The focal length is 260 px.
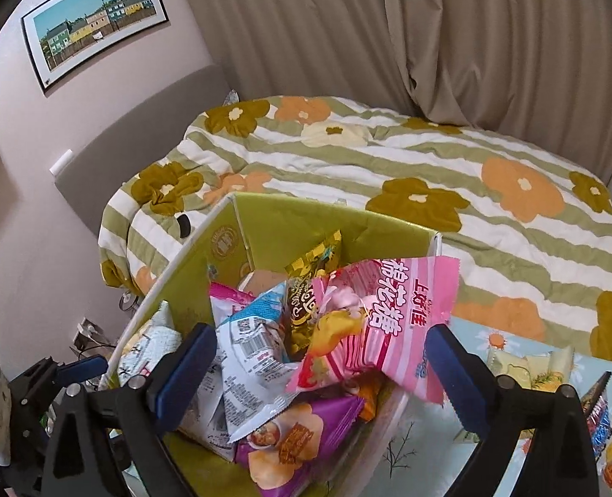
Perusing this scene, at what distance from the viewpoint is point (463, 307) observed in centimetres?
44.1

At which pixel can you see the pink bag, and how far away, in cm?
(386, 321), 14.2 cm

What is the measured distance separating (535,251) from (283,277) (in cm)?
59.6

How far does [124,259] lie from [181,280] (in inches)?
27.44

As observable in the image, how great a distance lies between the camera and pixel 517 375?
157mm

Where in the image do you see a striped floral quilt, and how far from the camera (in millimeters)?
(445, 169), 667 millimeters

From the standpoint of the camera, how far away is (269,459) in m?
0.159

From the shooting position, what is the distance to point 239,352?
18.1cm

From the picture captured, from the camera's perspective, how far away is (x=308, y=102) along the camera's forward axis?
3.397 feet

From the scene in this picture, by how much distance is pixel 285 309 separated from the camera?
229 mm

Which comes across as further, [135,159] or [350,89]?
[350,89]

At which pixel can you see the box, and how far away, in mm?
[226,236], 315 mm

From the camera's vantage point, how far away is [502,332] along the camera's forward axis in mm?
250

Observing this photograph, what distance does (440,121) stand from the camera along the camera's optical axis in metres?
0.847

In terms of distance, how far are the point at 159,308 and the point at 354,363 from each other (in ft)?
0.684

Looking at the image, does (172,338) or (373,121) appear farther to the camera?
(373,121)

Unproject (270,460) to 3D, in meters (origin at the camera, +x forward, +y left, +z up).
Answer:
(0.158, 0.032, -0.172)

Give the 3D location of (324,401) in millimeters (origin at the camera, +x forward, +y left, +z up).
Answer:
(182, -13, -123)

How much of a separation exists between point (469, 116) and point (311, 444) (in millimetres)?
1170

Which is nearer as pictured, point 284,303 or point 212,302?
point 284,303
